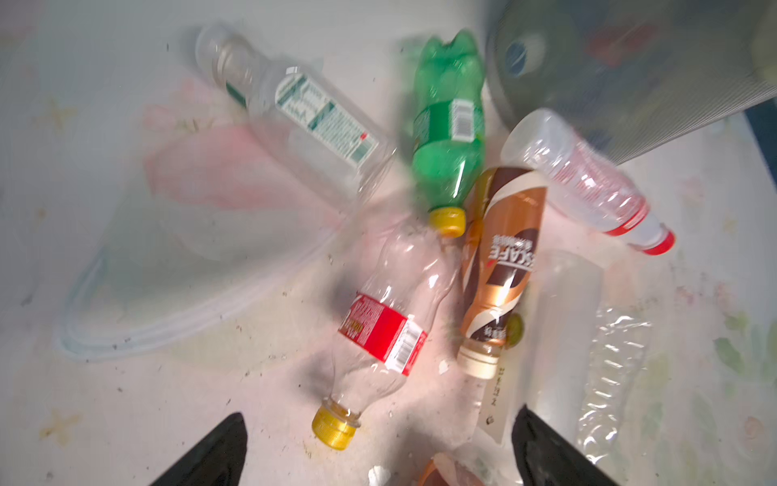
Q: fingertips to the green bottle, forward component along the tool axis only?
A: 173 mm
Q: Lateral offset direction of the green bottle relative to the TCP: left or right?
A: Right
